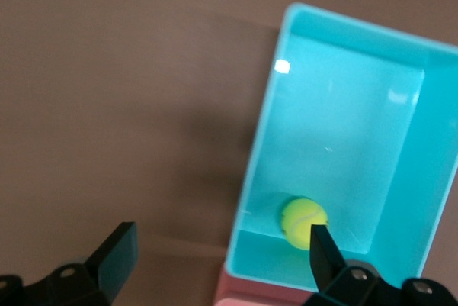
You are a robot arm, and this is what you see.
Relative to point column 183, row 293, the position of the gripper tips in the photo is higher.
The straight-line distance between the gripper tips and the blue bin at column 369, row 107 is 34.2 cm.
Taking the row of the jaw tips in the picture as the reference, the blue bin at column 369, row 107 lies above it.
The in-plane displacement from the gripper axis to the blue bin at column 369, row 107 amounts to 19.6 cm right and 5.3 cm up.
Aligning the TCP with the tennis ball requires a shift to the right.
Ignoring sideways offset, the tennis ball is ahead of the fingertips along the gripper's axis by 22.7 cm.
